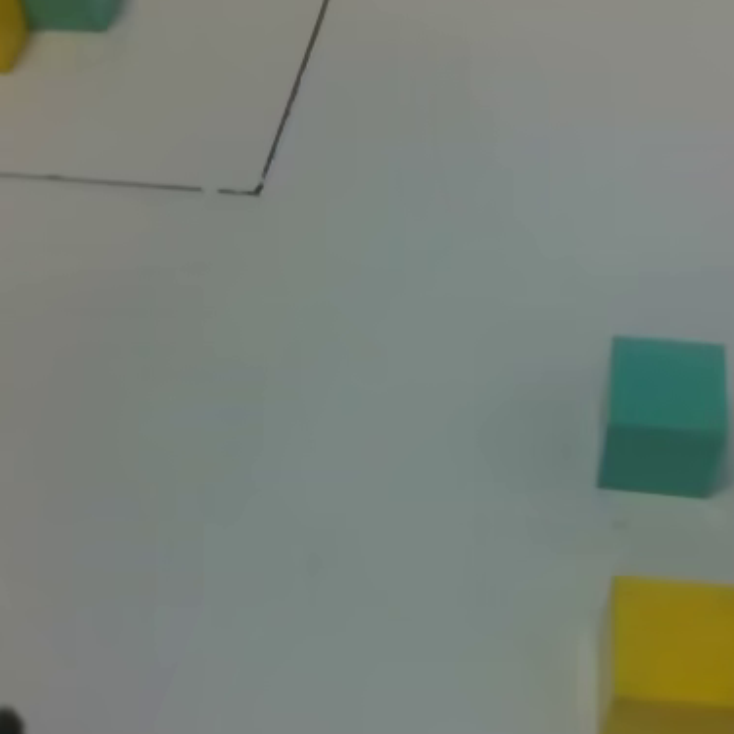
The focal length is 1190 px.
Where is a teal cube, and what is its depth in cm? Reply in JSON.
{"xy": [668, 383], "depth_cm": 41.2}
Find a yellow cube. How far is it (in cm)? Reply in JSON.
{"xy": [676, 645], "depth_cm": 35.0}
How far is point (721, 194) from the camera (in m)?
0.526
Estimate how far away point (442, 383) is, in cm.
46.2
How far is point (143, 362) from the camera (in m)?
0.473
